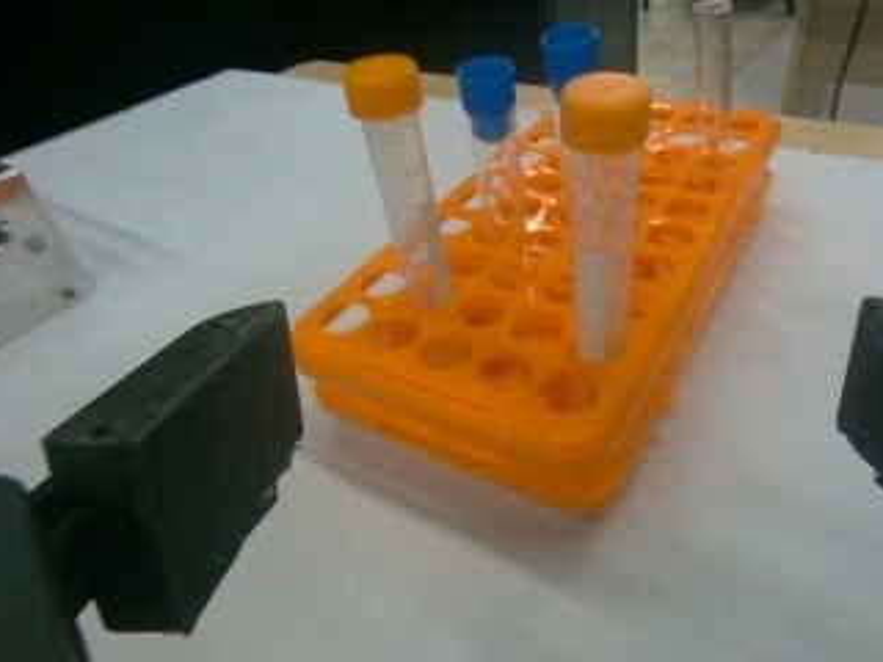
Rotating the image by a full turn, which half holds the orange-capped tube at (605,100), left or right?
right
If this photo were flipped top-to-bottom, on which side of centre would the orange-capped tube be: right or left?
right
